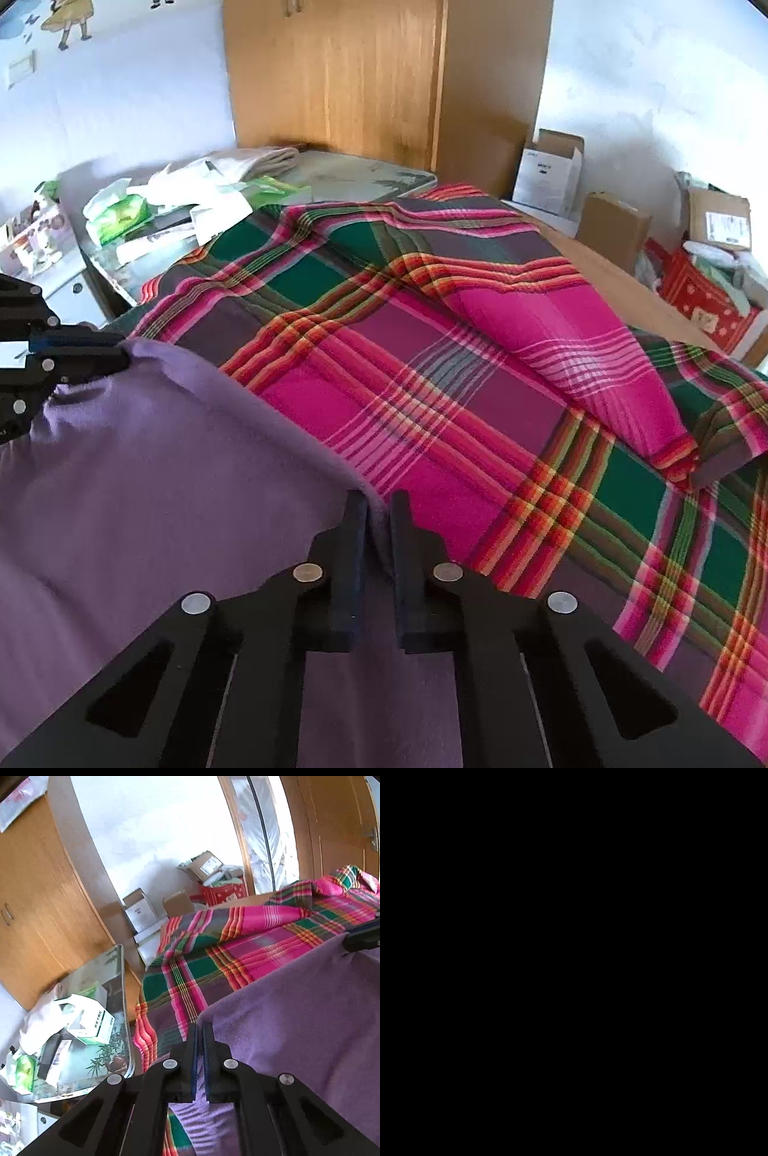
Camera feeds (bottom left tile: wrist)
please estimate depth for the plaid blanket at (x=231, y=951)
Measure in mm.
Its depth is about 261 millimeters.
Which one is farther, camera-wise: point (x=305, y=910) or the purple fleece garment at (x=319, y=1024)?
It's point (x=305, y=910).
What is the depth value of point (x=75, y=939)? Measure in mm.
Roughly 669 millimeters.
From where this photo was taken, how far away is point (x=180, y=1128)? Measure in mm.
The camera is 110 millimeters from point (x=180, y=1128).
